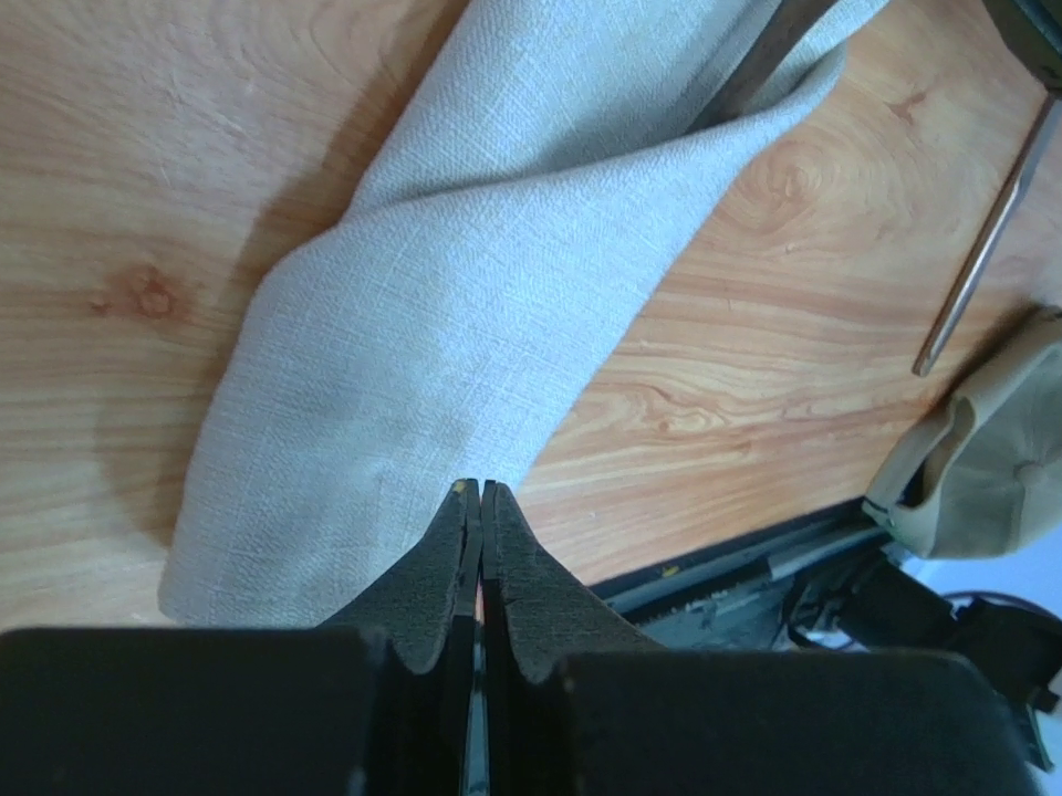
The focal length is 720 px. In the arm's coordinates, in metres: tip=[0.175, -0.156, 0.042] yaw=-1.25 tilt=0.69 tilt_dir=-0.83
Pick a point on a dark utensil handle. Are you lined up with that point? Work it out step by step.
Dark utensil handle: at (764, 51)
Spot straight below the gripper: (423, 443)
Offset right in the image: about 0.098 m
Offset up in the image: about 0.073 m
Image right, in the arm's axes = (cos(yaw), sin(yaw)) = (cos(-1.25), sin(-1.25)) = (0.315, -0.949)
Image up, in the arm's axes = (-sin(yaw), cos(yaw)) = (0.949, 0.315)
Move = offset right * image right + offset up * image up = 0.098 * (0.315, -0.949) + 0.073 * (0.949, 0.315) = (0.100, -0.070) m
Target = tip + move = (0.175, -0.156) + (0.100, -0.070) = (0.275, -0.226) m
Distance to move = sqrt(0.100^2 + (-0.070)^2) = 0.122 m
Lined up (within 0.02 m)? 0.122 >= 0.02, so no
